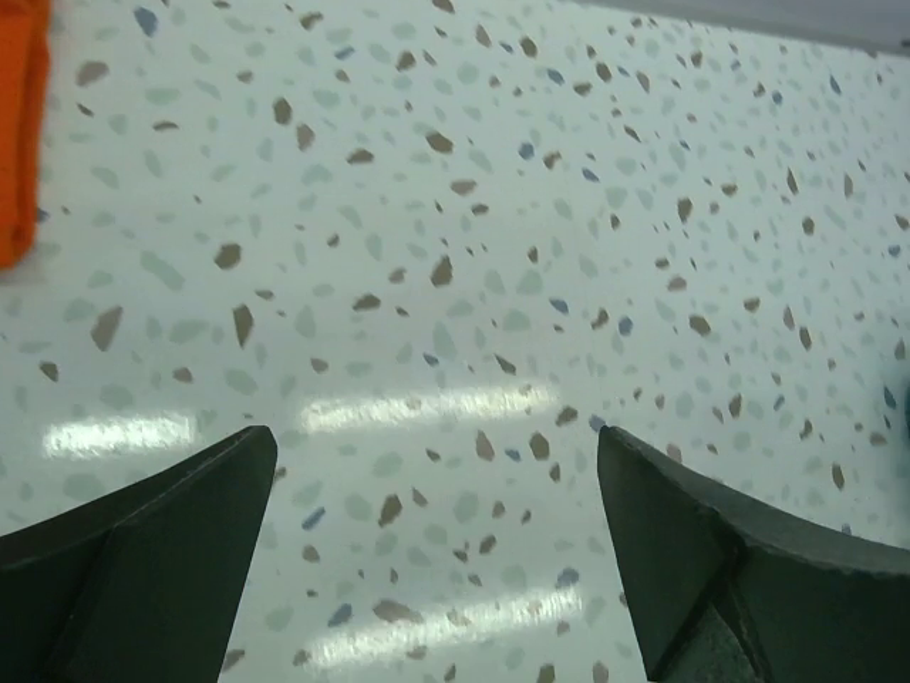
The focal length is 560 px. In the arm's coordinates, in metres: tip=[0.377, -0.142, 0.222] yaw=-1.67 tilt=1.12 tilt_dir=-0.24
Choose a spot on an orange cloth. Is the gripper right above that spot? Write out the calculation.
Orange cloth: pixel (26, 86)
Going straight down, the gripper lands at: (351, 469)
Offset right in the image: about -0.207 m
Offset up in the image: about 0.221 m
Image right, in the arm's axes = (cos(yaw), sin(yaw)) = (cos(-1.67), sin(-1.67)) = (-0.099, -0.995)
Image up, in the arm's axes = (-sin(yaw), cos(yaw)) = (0.995, -0.099)
Move = offset right * image right + offset up * image up = -0.207 * (-0.099, -0.995) + 0.221 * (0.995, -0.099) = (0.240, 0.184) m
New position = tip + move = (0.377, -0.142) + (0.240, 0.184) = (0.617, 0.042) m
Length of the move = sqrt(0.240^2 + 0.184^2) = 0.302 m
Lined up (within 0.02 m)? 0.302 >= 0.02, so no
